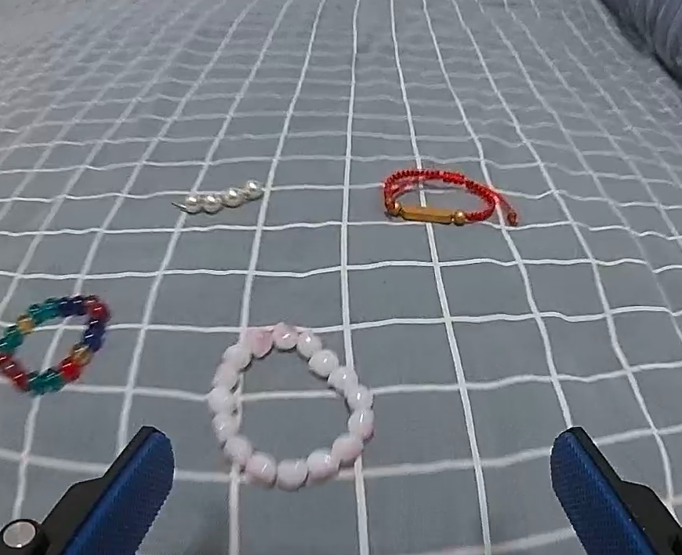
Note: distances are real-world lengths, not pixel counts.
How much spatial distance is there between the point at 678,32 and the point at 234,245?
2.177ft

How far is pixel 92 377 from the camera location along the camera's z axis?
7.79 inches

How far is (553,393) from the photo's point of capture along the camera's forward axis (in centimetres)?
20.3

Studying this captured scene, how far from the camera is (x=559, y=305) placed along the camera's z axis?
239 mm

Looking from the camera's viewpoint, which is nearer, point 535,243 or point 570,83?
point 535,243

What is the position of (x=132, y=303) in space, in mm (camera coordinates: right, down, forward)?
(-106, 12, 231)

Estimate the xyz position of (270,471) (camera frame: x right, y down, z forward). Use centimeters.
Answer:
(-2.8, 7.4, 17.4)

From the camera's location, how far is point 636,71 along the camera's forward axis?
0.548 meters

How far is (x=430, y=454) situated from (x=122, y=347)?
0.483 ft

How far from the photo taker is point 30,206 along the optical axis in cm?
28.8

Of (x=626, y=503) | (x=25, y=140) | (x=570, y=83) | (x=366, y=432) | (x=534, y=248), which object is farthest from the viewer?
(x=570, y=83)

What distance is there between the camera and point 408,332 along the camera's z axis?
225 mm

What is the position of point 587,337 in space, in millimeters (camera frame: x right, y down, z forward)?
(127, 30, 225)

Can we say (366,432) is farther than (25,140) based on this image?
No

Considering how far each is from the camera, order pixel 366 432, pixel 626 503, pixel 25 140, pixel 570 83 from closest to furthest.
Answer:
pixel 626 503 < pixel 366 432 < pixel 25 140 < pixel 570 83

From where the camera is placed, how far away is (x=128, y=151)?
1.101 ft

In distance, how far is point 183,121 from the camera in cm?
36.9

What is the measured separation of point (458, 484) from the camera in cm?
17.5

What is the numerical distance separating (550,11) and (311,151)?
60.4cm

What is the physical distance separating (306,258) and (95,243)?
5.07 inches

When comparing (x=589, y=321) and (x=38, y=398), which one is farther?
(x=589, y=321)

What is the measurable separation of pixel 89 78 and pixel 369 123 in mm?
317

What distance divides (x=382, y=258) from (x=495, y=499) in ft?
0.449
